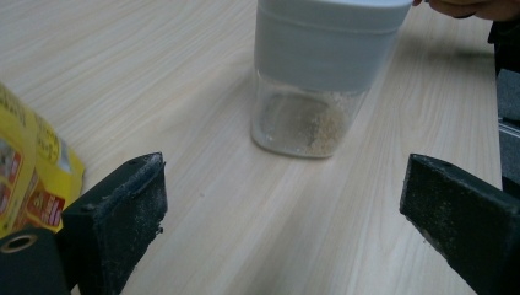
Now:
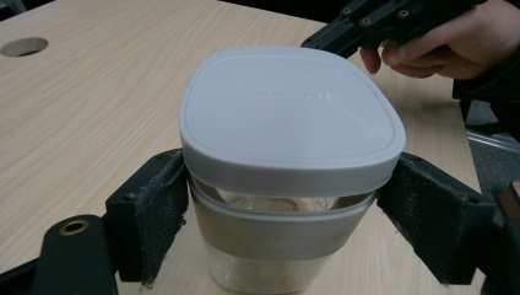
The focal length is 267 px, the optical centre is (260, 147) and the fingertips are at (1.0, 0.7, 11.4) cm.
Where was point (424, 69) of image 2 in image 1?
[464, 6]
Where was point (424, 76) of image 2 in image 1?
[463, 16]
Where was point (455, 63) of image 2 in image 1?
[497, 1]
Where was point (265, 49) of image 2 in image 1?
out of view
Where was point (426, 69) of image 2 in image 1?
[465, 7]
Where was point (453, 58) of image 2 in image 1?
out of view
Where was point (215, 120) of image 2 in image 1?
out of view
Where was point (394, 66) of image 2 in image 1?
[433, 3]
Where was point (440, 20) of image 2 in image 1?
out of view
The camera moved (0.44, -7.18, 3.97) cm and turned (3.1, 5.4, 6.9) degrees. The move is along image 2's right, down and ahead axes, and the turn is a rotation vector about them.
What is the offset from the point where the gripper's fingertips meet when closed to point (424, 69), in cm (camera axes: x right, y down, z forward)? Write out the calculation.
Match in image 1: (464, 6)
Lens distortion: small
Corrected for the turn = (464, 6) rotated by (-3.1, -5.4, -6.9) degrees = (406, 12)
Disparity in y = 12 - 69 = -57 px
Pixels from centre = 12 - 147 = -135 px
Depth = (focal length * move down - pixels from centre * move ahead) / disparity = (267 * (-7.18) - (-135) * 3.97) / (-57) = (-1917.06 - (-535.95)) / (-57) = -1381.11 / (-57) = 24.2 cm
Right of the camera: about 15.1 cm
Down from the camera: about -7.2 cm
Offset = (right, down, depth) - fingertips = (15.1, -7.2, 24.2) - (1.0, 0.7, 11.4) = (14.1, -7.9, 12.8) cm
Between the fingers? no
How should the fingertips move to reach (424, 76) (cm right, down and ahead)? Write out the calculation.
Match in image 1: (463, 16)
Lens distortion: small
Corrected for the turn = (463, 16) rotated by (-3.1, -5.4, -6.9) degrees = (407, 21)
Disparity in y = 21 - 76 = -55 px
Pixels from centre = 21 - 147 = -126 px
Depth = (focal length * move down - pixels from centre * move ahead) / disparity = (267 * (-7.18) - (-126) * 3.97) / (-55) = (-1917.06 - (-500.22)) / (-55) = -1416.84 / (-55) = 25.8 cm
Right of the camera: about 16.1 cm
Down from the camera: about -6.9 cm
Offset = (right, down, depth) - fingertips = (16.1, -6.9, 25.8) - (1.0, 0.7, 11.4) = (15.1, -7.6, 14.4) cm
Between the fingers? no
